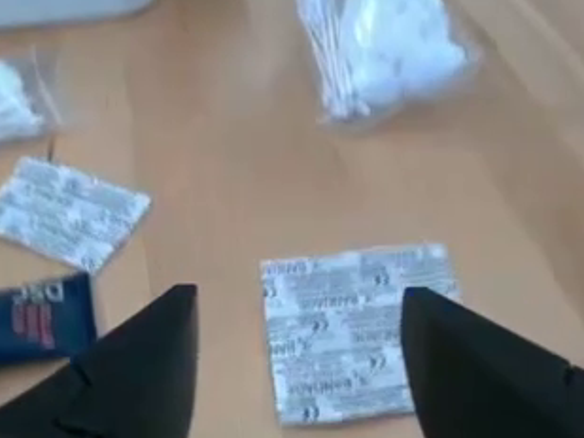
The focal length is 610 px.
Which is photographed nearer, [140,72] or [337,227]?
[337,227]

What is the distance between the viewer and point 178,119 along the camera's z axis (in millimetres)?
374

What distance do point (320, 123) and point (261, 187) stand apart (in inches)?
2.34

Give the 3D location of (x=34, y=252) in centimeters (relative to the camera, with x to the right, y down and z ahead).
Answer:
(-13.5, 1.7, 31.4)

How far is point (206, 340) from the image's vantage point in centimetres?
27.9

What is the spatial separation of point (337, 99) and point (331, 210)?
7.6 centimetres

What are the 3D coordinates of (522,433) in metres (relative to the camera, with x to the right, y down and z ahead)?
(0.026, 0.024, 0.071)

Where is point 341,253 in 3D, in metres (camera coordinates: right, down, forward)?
(0.024, 0.017, 0.306)

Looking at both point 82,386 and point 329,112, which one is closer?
point 82,386

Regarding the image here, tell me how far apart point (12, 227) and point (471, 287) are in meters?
0.239

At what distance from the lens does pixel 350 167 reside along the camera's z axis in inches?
13.48

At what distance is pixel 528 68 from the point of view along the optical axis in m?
0.388

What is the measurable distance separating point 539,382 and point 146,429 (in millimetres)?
46

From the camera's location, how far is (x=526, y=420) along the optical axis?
0.230 ft

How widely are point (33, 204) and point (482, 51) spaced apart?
0.292 metres

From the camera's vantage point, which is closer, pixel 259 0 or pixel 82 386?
pixel 82 386

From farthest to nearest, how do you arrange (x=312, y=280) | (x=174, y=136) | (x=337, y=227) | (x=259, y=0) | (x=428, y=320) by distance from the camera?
(x=259, y=0), (x=174, y=136), (x=337, y=227), (x=312, y=280), (x=428, y=320)

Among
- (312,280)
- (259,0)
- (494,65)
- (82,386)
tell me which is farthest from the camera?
(259,0)

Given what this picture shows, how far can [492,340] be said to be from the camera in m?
0.085

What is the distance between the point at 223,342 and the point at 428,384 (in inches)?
7.58

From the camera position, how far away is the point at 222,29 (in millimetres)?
432

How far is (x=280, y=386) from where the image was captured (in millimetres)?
263

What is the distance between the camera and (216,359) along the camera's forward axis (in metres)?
0.272
